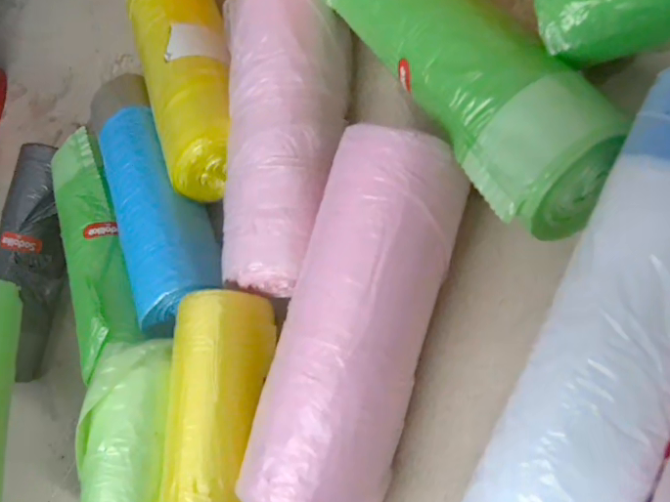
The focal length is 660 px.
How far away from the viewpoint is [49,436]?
15.96 inches

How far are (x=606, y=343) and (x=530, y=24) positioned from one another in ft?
0.439

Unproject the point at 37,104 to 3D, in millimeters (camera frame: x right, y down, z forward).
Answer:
(-250, -114, 539)

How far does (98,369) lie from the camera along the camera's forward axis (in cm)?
29.5

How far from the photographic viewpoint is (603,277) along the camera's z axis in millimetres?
176

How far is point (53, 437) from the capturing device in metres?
0.401

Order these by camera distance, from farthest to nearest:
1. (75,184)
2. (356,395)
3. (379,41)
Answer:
(75,184) → (379,41) → (356,395)

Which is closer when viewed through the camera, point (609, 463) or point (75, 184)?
point (609, 463)

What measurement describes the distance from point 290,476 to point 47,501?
24.7 cm

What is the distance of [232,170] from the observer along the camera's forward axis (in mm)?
287

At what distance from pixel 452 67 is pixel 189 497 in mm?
179

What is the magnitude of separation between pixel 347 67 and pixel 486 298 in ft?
0.383

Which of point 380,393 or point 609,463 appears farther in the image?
point 380,393

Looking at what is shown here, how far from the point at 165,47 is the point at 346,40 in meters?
0.102

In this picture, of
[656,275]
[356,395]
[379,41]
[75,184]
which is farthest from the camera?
[75,184]

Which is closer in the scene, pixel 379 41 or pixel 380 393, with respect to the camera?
pixel 380 393

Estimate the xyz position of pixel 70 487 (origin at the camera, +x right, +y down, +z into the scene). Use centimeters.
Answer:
(-15.6, 13.0, 37.7)

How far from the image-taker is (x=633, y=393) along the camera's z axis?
168mm

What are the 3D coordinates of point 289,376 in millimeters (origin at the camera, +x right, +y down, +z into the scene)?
(-17, 41, 230)

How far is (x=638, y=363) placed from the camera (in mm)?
169

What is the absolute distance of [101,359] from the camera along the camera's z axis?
0.299m

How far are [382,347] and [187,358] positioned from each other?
3.60 inches

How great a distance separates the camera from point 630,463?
167 millimetres
